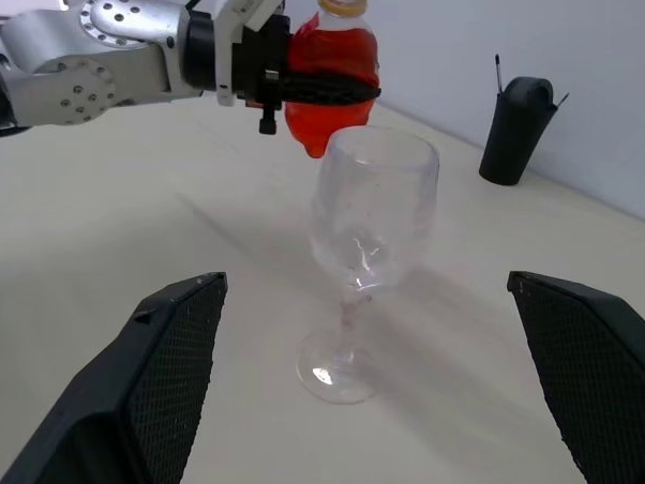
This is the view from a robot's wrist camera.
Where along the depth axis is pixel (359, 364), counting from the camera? 32.5 cm
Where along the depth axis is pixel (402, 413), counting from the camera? 29.6 cm
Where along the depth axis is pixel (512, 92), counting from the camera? 57.5 cm
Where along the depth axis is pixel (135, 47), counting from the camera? 27.2 cm
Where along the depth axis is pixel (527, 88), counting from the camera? 57.0 cm
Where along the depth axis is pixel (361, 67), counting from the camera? 29.1 cm
